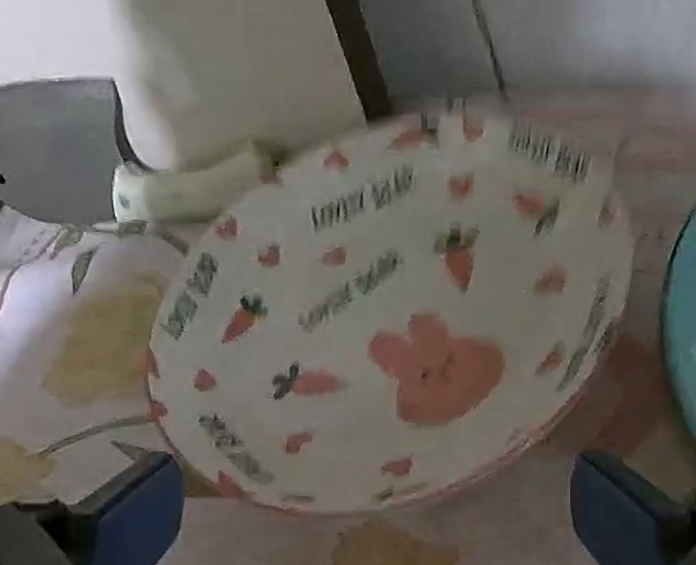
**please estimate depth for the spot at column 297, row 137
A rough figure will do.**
About 35 cm

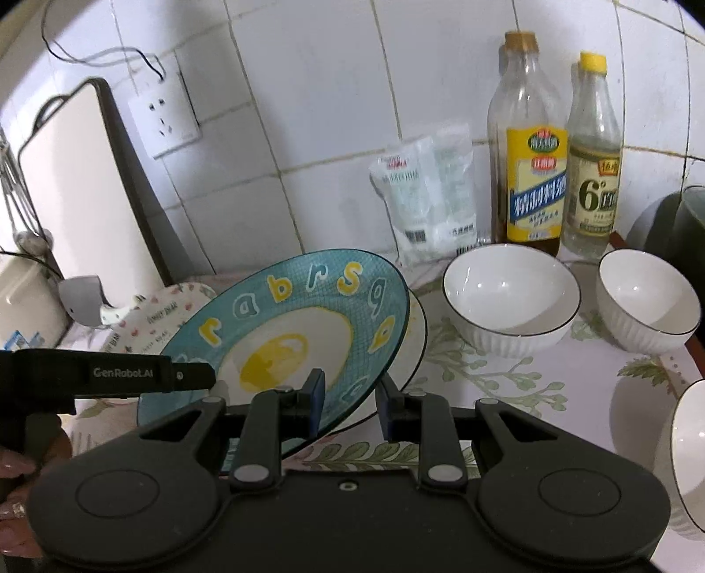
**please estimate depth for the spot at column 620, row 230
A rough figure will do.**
About 33 cm

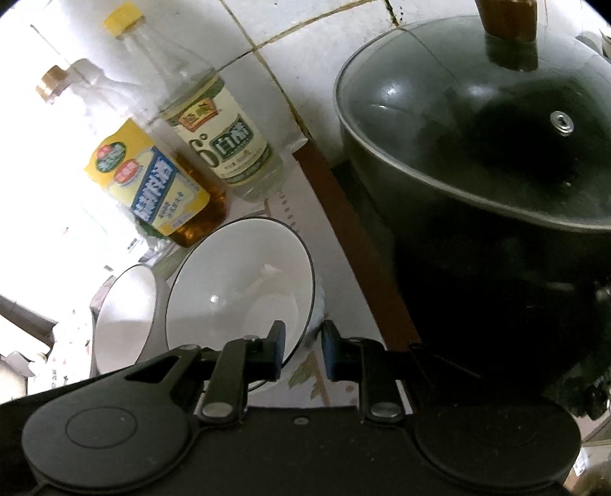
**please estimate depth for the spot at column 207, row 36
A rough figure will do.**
About 20 cm

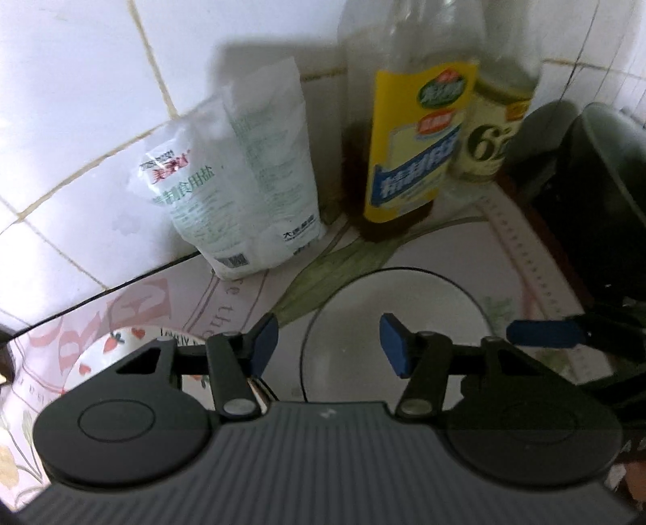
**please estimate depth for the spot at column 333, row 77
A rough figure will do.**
About 17 cm

